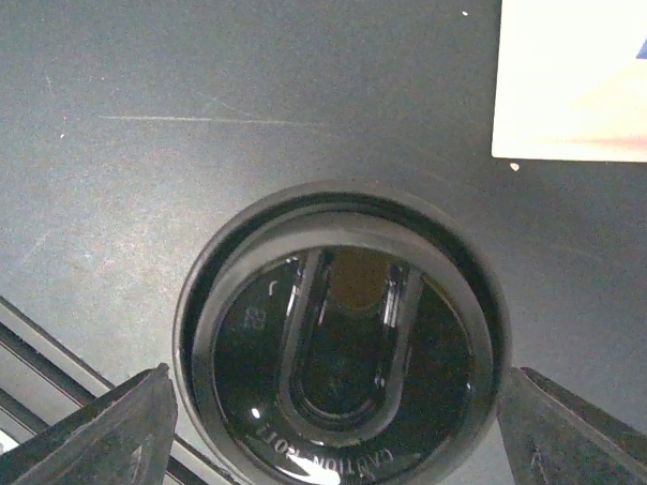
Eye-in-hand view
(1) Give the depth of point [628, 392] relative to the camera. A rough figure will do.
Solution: ~9 inches
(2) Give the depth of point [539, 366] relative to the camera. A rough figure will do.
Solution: ~9 inches
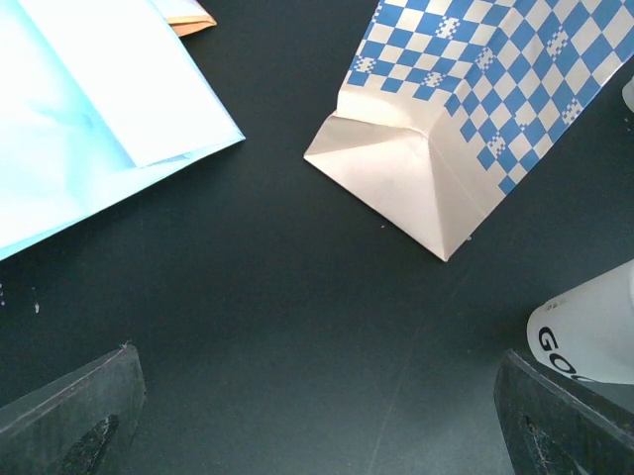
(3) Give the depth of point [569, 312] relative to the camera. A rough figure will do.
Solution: ~11 inches
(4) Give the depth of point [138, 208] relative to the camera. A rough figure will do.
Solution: ~12 inches
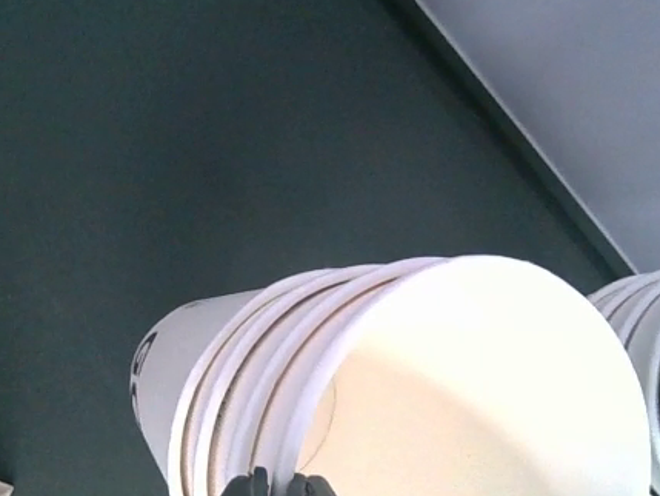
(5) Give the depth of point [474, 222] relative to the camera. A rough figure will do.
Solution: ~13 inches
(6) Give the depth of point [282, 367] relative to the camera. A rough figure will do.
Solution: ~4 inches
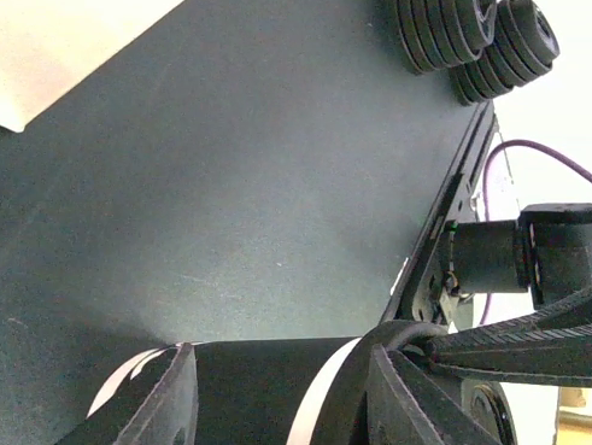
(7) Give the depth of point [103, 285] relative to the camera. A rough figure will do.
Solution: ~7 inches
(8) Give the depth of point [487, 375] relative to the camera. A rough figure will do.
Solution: ~4 inches
